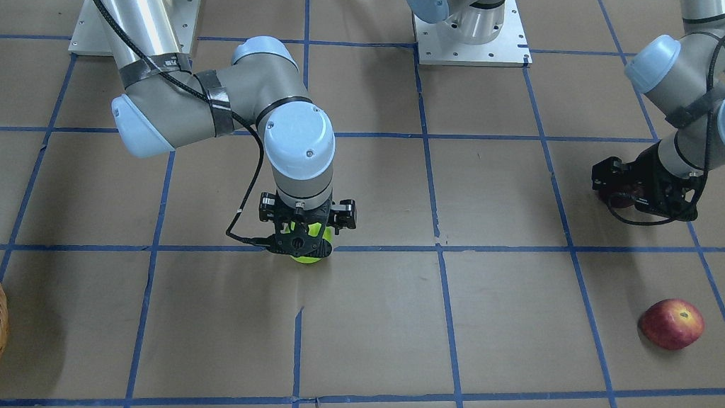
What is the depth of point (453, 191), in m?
0.924
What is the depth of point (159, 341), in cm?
76.6
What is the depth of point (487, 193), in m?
0.928
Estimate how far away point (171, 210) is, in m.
0.875
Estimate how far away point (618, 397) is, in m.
0.758
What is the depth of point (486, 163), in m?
0.956
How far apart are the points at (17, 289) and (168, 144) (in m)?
0.450
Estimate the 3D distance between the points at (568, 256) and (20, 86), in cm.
110.1
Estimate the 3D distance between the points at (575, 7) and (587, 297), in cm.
71.9
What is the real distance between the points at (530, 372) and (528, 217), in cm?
27.2
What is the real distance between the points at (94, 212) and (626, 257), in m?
0.943
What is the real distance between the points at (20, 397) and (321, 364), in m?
0.439
